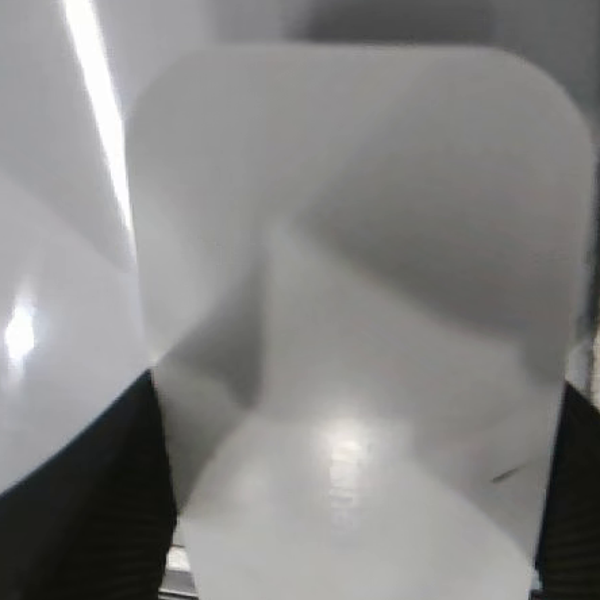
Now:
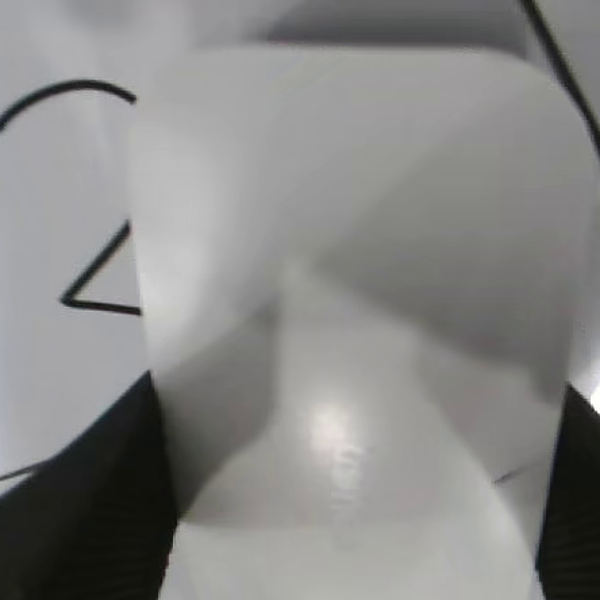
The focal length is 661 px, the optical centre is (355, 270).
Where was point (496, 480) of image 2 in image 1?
moved
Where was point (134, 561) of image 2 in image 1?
on the gripper
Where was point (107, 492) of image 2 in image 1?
on the gripper
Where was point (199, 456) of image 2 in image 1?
moved
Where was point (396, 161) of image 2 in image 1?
out of view
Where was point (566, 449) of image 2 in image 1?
on the gripper
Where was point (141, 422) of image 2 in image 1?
on the gripper
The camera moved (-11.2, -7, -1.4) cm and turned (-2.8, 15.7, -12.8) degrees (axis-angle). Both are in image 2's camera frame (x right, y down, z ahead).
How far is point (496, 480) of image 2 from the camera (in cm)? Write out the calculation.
Match in image 1: it moved, so can't triangulate
Depth ≈ 10.7 cm
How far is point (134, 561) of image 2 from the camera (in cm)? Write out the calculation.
Match in image 1: it moves with the camera, so can't triangulate
Depth ≈ 9.1 cm
